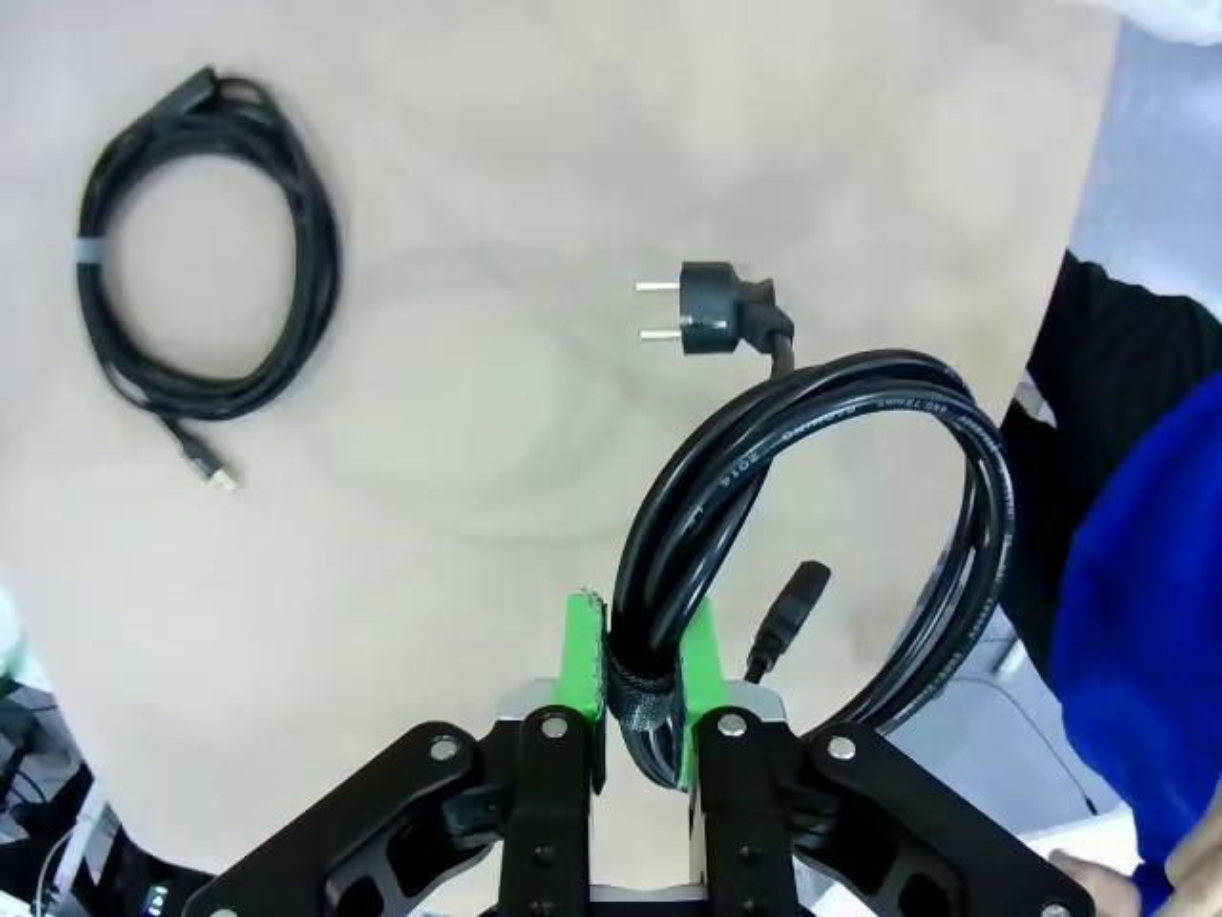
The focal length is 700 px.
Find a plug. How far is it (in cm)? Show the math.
Position in the image: (728, 310)
Opposite edges: (713, 261), (716, 351)
Size in the image = √((716 − 713)² + (351 − 261)²) = 90 px
Actual size ≈ 3.3 cm
Distance from the camera = focal length × actual size ÷ size in the image = 700 × 3.3 ÷ 90 = 25.7 cm
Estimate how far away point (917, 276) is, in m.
0.289
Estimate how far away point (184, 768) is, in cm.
44.0
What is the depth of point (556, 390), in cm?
30.8
